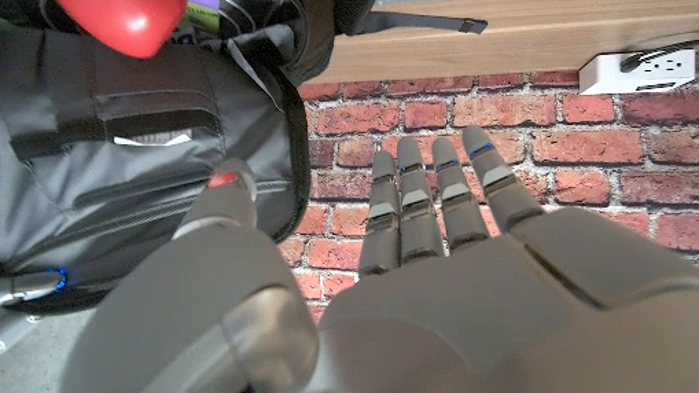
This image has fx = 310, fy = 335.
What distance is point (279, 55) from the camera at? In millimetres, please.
Depth: 319 mm.
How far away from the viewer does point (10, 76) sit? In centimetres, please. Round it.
Point (10, 76) sits about 24 cm away.
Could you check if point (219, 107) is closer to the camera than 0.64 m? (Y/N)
Y.
